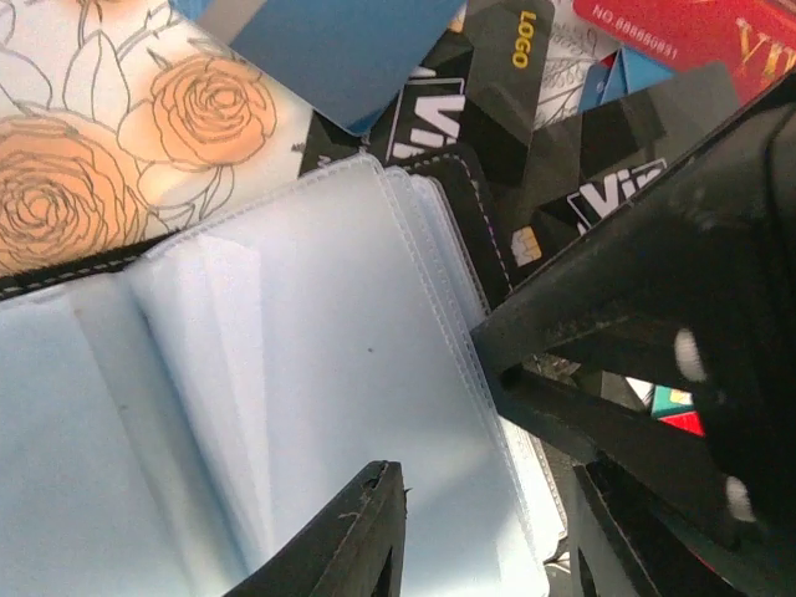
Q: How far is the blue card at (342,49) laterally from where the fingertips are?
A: Left 3.6 centimeters.
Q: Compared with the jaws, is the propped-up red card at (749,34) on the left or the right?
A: Right.
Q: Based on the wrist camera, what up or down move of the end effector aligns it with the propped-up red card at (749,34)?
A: Up 7.5 centimeters.
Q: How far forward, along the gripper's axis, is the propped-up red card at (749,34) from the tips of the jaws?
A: Approx. 10.4 centimeters.
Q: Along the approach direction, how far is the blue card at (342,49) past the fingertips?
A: Approx. 7.1 centimeters.
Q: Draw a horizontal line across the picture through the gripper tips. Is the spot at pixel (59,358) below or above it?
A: Above.
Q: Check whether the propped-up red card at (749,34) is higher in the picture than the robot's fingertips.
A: Yes.
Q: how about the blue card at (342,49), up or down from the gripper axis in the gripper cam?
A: Up.
